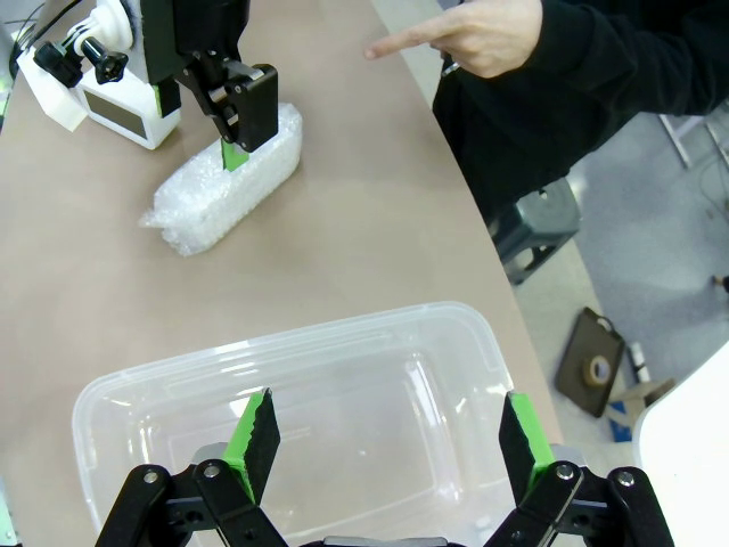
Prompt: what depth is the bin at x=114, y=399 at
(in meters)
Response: 0.26 metres.

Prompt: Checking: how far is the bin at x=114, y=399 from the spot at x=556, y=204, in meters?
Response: 1.22 metres.

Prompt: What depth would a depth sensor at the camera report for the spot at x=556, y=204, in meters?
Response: 1.15 metres.

